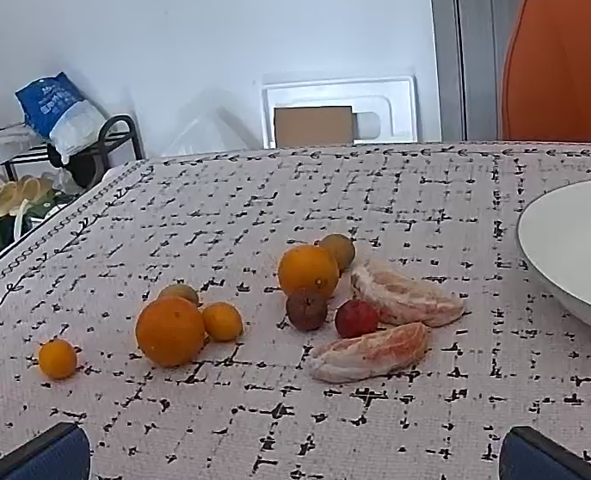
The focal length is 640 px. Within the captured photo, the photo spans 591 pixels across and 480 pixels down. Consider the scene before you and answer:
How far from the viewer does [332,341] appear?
1.213 ft

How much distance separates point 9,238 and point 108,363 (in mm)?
2123

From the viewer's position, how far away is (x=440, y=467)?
0.278 meters

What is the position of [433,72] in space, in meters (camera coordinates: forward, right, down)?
(1.832, 0.406, -0.497)

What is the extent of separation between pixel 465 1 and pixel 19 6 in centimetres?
152.3

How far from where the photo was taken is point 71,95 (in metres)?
2.094

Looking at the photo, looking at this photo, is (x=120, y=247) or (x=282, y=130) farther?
(x=282, y=130)

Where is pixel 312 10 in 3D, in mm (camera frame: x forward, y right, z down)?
(1840, 52, -686)

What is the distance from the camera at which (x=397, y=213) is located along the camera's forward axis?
1.716 feet

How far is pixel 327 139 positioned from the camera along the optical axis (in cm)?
193.8

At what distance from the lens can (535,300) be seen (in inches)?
15.31

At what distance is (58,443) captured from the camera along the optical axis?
0.371 ft

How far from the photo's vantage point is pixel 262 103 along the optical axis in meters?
2.002

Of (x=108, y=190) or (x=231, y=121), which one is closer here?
(x=108, y=190)

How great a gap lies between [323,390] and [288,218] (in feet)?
0.755

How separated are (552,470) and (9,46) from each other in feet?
8.003

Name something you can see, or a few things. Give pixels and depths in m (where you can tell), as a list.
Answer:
- fruit [170, 330]: 0.368 m
- bowl [557, 257]

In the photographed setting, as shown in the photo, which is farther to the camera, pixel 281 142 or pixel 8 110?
pixel 8 110
